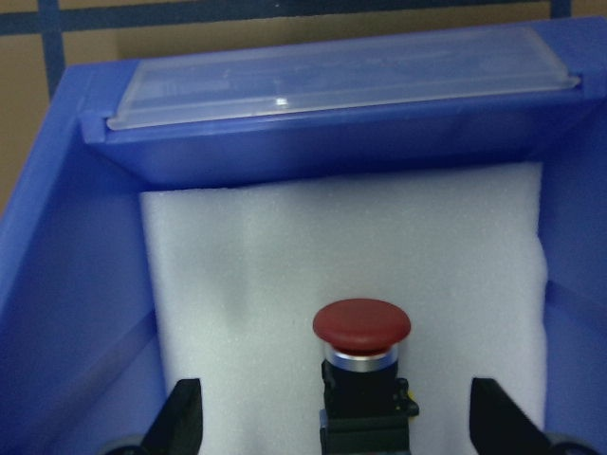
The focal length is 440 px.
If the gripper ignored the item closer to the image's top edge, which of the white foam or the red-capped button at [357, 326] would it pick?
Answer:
the red-capped button
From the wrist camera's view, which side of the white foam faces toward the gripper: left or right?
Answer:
left
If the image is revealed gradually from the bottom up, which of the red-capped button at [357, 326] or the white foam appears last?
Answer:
the white foam
